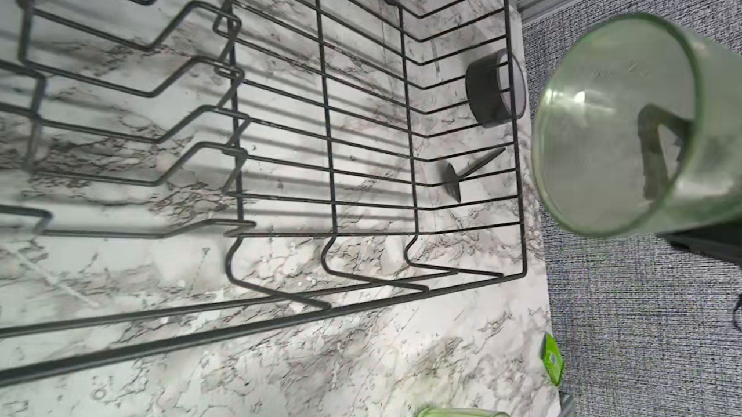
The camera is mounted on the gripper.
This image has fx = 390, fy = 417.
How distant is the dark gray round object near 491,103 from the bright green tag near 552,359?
419 mm
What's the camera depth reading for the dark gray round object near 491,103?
518 mm
